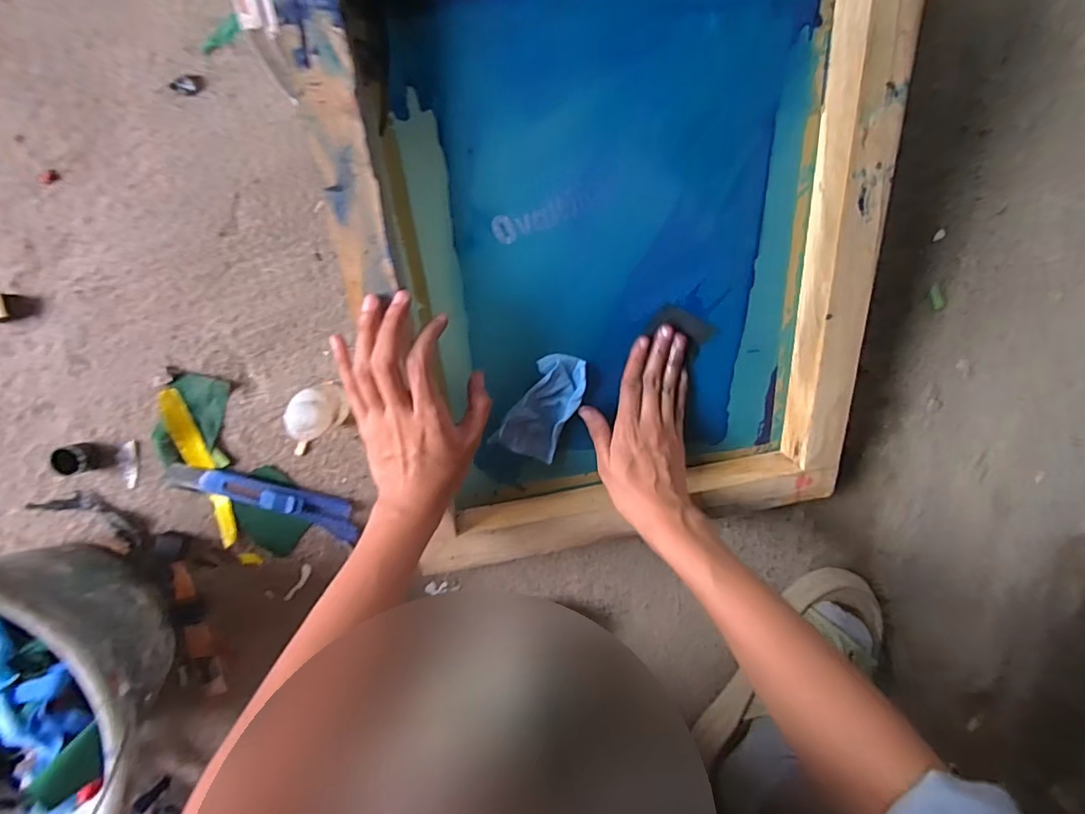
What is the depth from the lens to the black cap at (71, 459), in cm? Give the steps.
Edge pixels: (49, 465), (92, 454)
True size across the view ≈ 3.5 cm
Size in pixels = sqrt((92 - 49)^2 + (465 - 454)^2) = 44 px
Focal length ≈ 520 px
Depth = focal length * true size / size in pixels = 520 * 3.5 / 44 = 41.4 cm
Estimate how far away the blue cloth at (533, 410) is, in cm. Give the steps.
Edge pixels: (570, 355), (519, 455)
True size across the view ≈ 9.2 cm
Size in pixels = sqrt((570 - 519)^2 + (455 - 355)^2) = 112 px
Depth = focal length * true size / size in pixels = 520 * 9.2 / 112 = 42.7 cm
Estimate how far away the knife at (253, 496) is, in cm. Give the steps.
Edge pixels: (171, 465), (360, 529)
True size across the view ≈ 17.1 cm
Size in pixels = sqrt((360 - 171)^2 + (529 - 465)^2) = 200 px
Depth = focal length * true size / size in pixels = 520 * 17.1 / 200 = 44.5 cm
